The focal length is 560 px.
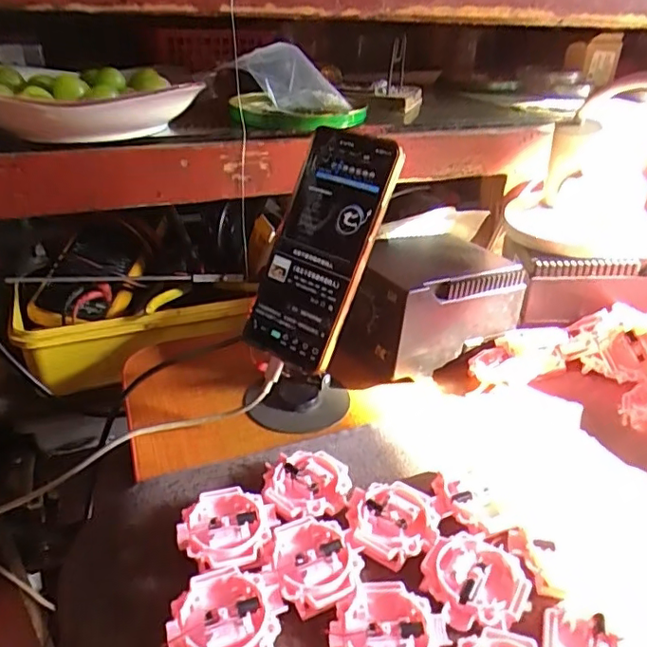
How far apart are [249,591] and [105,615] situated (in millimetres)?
87

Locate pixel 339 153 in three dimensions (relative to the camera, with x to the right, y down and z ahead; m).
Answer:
(0.011, -0.121, 0.400)

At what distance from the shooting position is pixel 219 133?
479 millimetres

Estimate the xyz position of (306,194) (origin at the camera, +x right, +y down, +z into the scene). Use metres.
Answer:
(-0.012, -0.095, 0.411)

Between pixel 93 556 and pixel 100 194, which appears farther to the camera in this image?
pixel 100 194

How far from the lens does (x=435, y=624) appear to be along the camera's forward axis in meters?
0.28

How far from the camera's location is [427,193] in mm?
911

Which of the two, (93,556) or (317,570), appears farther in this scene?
(93,556)

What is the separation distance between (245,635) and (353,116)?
432 mm

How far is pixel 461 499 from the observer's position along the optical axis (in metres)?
0.34

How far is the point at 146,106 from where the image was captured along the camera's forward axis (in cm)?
40.9

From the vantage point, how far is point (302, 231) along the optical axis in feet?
1.33

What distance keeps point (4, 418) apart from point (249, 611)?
1.222ft

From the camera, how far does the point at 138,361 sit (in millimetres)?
504

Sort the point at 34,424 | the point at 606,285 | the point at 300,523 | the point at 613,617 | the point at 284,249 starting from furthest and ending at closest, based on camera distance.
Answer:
the point at 34,424
the point at 606,285
the point at 284,249
the point at 300,523
the point at 613,617

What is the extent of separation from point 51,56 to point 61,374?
12.22 inches

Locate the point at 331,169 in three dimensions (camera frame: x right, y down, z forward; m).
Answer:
(0.006, -0.110, 0.402)

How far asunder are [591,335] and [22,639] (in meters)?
0.68

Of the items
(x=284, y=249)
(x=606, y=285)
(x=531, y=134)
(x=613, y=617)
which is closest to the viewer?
(x=613, y=617)

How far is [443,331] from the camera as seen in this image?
0.47 meters

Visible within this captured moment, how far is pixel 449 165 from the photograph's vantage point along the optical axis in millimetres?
571

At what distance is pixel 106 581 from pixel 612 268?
1.564 ft

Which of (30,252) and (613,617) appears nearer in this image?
(613,617)
